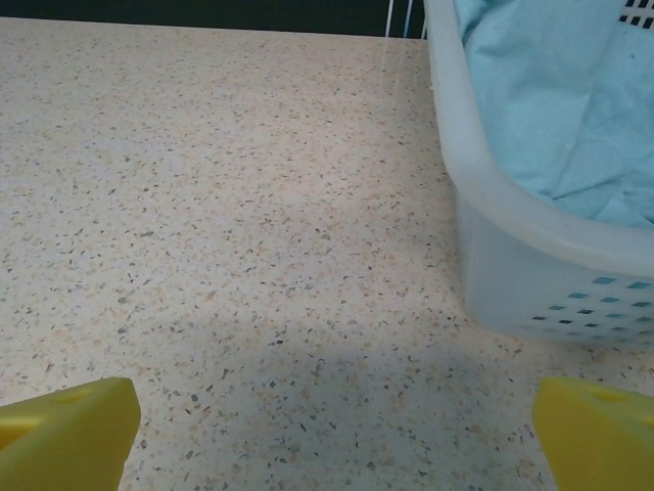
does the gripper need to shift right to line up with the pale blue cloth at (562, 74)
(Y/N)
Y
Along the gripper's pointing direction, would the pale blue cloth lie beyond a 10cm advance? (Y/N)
Y
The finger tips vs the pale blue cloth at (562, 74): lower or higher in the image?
In the image, the finger tips appear lower than the pale blue cloth at (562, 74).
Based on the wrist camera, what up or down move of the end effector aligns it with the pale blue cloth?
About 6.2cm up.
